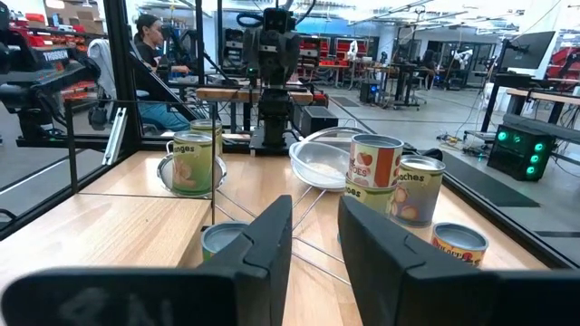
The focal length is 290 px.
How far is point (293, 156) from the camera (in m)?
0.57
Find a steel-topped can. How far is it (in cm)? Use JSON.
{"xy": [375, 148], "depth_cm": 34.7}
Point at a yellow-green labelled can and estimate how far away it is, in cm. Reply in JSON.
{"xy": [192, 143], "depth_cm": 45.4}
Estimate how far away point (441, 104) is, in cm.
536.3
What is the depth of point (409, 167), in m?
0.44
